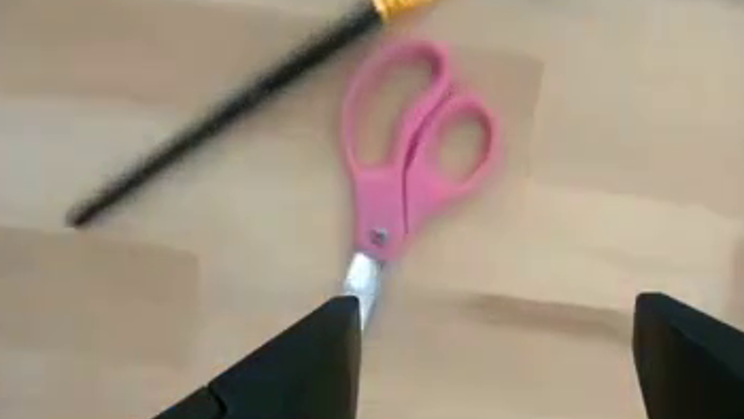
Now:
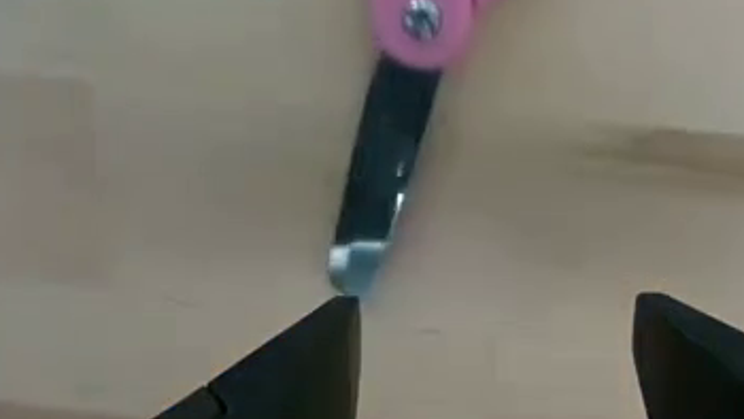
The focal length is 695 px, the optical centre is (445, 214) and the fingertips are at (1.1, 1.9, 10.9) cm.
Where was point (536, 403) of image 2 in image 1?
out of view
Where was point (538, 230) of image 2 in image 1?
[437, 349]
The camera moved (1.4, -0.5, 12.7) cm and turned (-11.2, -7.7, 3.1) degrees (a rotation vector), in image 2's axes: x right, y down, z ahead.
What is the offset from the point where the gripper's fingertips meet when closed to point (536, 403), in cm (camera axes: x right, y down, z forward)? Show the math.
Same point in image 1: out of view, so can't triangulate
Estimated depth ≈ 15.3 cm
Right of the camera = (x - centre x) · depth / focal length = (536 - 445) · 15.3 / 695 = 2.0 cm
Down from the camera = (y - centre y) · depth / focal length = (403 - 214) · 15.3 / 695 = 4.2 cm
From the fingertips = (right, down, depth) - fingertips = (2.0, 4.2, 15.3) - (1.1, 1.9, 10.9) = (0.9, 2.3, 4.4) cm
Would the fingertips close on that exact spot? no
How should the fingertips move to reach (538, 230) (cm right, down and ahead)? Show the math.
Same point in image 1: (437, 349)
Lens distortion: small
Without the rotation = (437, 349) rotated by (11.2, 7.7, -3.1) degrees = (534, 210)
Shift in y = 210 - 230 = -20 px
Pixels from centre = 210 - 214 = -4 px
Depth = (focal length · move down - pixels from centre · move ahead) / shift = (695 · (-0.5) - (-4) · 12.7) / (-20) = (-347.5 - (-50.8)) / (-20) = -296.7 / (-20) = 14.8 cm
Right of the camera = (x - centre x) · depth / focal length = (538 - 445) · 14.8 / 695 = 2.0 cm
Down from the camera = (y - centre y) · depth / focal length = (230 - 214) · 14.8 / 695 = 0.3 cm
From the fingertips = (right, down, depth) - fingertips = (2.0, 0.3, 14.8) - (1.1, 1.9, 10.9) = (0.9, -1.6, 3.9) cm
Would the fingertips close on that exact spot? no
